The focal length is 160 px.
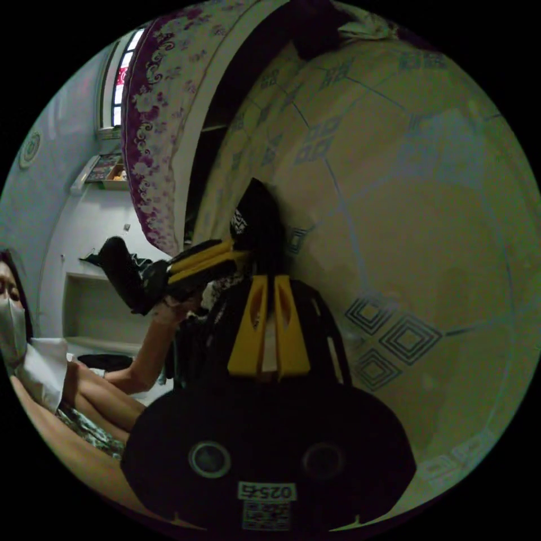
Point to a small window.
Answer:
(121, 79)

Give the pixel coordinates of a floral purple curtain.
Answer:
(152, 141)

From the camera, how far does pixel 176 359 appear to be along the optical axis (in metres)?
0.690

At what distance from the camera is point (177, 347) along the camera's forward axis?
70.9 cm
